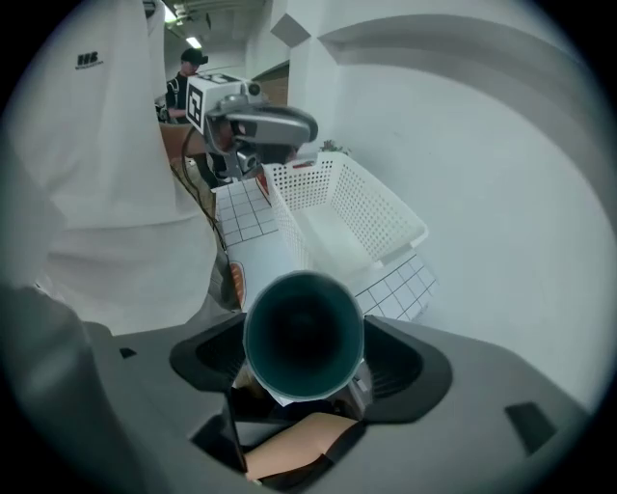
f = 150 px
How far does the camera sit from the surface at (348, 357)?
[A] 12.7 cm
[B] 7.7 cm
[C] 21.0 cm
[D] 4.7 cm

[B]

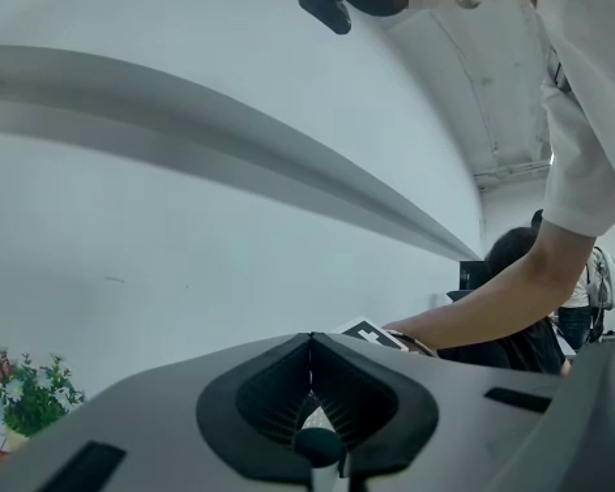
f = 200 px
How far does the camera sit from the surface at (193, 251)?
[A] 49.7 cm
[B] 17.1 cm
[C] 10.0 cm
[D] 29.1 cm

[A]

